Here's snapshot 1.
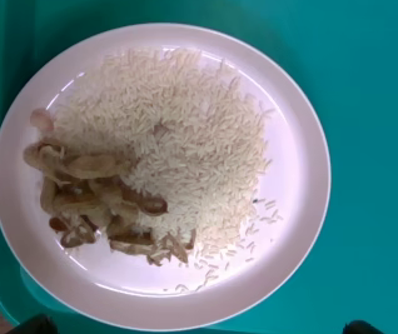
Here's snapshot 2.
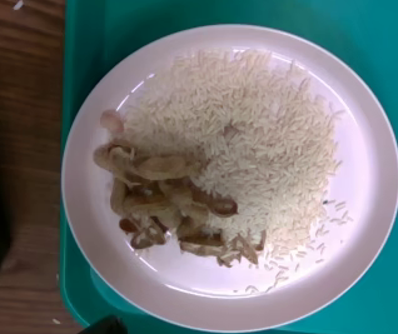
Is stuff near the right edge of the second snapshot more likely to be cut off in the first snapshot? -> no
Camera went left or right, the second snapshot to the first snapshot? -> right
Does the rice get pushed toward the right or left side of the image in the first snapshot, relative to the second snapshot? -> left
